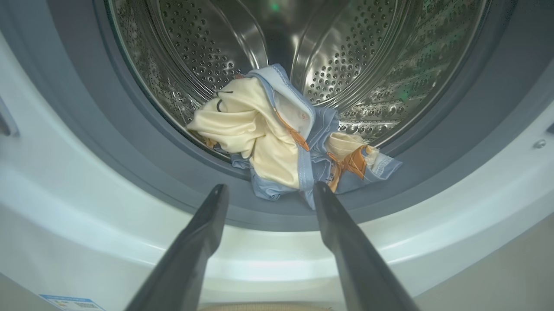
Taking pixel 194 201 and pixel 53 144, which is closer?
pixel 53 144

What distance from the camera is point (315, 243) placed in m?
0.227

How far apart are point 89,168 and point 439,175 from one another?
10.16 inches

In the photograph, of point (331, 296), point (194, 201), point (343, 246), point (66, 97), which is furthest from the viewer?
point (331, 296)

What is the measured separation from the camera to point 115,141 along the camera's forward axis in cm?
13.0

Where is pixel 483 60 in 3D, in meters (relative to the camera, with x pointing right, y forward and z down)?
(0.160, 0.155, -0.070)

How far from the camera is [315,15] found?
38.8 cm

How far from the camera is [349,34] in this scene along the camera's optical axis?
41.1cm

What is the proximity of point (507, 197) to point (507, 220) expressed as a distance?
0.030 meters

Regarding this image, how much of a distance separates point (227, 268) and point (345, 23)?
0.452 metres

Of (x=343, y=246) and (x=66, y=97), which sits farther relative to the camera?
(x=66, y=97)

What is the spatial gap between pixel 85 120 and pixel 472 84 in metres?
0.270

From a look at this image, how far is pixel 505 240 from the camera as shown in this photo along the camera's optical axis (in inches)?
9.12

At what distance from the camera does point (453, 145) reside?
170 millimetres

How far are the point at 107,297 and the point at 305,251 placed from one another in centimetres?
24.3

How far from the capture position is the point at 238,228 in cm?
19.8

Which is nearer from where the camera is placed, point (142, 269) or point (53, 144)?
point (53, 144)

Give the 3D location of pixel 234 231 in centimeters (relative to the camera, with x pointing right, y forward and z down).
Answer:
(-4.1, 20.4, 7.9)

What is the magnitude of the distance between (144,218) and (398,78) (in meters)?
0.437

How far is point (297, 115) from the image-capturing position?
194 mm

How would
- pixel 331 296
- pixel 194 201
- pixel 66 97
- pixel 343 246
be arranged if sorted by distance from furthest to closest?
pixel 331 296, pixel 194 201, pixel 66 97, pixel 343 246

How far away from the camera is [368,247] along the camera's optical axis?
65 mm

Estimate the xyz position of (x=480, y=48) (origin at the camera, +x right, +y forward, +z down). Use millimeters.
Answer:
(160, 158, -80)
